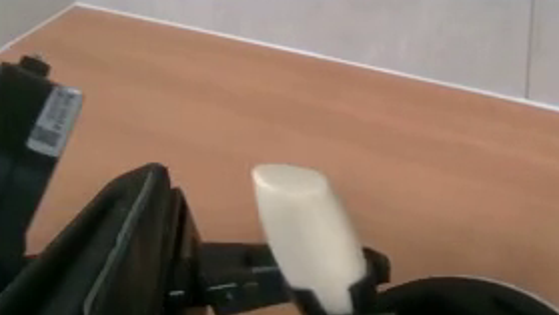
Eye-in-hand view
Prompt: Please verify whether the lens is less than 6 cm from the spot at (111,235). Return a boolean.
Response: False

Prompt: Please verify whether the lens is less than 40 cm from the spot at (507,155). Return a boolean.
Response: False

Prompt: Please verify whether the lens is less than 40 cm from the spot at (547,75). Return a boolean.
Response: False

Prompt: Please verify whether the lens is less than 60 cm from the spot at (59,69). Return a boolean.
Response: False

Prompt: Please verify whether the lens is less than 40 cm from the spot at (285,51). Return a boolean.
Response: False

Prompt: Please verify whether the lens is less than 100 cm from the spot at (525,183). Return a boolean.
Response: True

